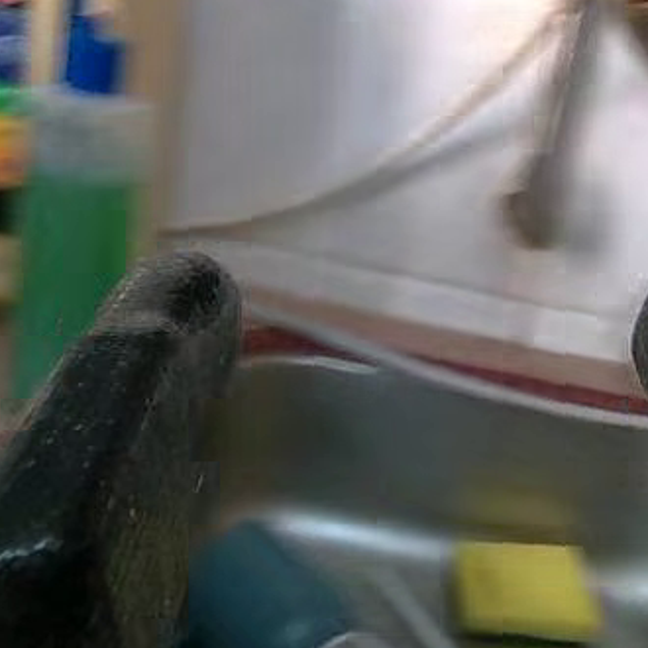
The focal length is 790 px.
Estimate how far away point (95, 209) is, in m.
0.378
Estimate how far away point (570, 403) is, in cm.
56.9
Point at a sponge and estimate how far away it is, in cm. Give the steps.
Position in the image: (523, 590)
Endpoints: (446, 589), (597, 598)
Size in the image = √((597 - 446)² + (598 - 589)²) = 151 px
Physical size ≈ 10.7 cm
Distance = focal length · physical size / size in the image = 790 · 10.7 / 151 = 56.0 cm
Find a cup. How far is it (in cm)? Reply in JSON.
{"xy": [260, 615], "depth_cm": 45.0}
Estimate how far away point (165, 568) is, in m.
0.074
